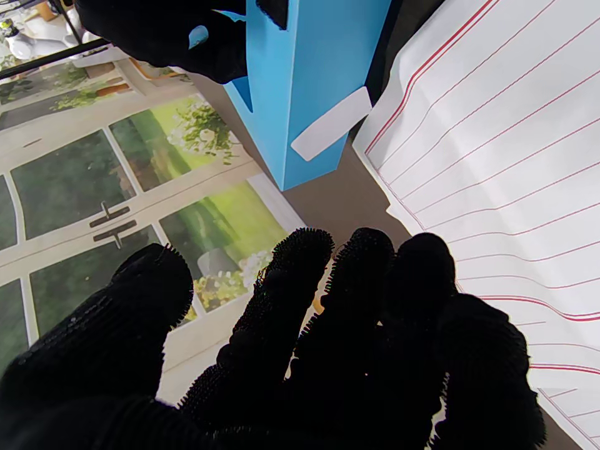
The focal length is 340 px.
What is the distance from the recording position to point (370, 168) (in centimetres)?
30.2

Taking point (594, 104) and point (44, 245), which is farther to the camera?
point (44, 245)

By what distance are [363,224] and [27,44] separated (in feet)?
6.03

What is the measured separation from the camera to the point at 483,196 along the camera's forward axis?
0.21m

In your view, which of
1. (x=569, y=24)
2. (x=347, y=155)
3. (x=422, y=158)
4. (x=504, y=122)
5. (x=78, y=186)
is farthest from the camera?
(x=78, y=186)

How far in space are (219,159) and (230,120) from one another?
0.08 meters

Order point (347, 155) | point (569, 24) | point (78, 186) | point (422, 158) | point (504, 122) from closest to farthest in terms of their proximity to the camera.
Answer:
point (569, 24) < point (504, 122) < point (422, 158) < point (347, 155) < point (78, 186)

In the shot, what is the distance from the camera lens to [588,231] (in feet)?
0.54

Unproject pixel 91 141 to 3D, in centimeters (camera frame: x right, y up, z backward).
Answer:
(-40.1, 16.0, -63.4)

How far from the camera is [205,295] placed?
475 mm

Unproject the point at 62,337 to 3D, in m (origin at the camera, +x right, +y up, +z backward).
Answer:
(-0.044, -0.021, -0.060)

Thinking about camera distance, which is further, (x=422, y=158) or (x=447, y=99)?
(x=422, y=158)

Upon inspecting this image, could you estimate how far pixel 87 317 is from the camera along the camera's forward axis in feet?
0.21

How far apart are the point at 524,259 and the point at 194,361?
0.38 metres

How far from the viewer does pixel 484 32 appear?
16.2cm

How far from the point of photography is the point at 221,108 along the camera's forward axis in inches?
25.73

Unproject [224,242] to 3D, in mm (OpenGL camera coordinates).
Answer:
(-117, -28, -519)

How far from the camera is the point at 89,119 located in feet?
2.20

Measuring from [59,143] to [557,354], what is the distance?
2.559ft

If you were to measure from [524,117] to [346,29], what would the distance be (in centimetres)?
9.9

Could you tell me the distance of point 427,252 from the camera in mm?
98

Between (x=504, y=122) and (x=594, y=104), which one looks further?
(x=504, y=122)

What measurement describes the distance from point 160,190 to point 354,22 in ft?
1.56
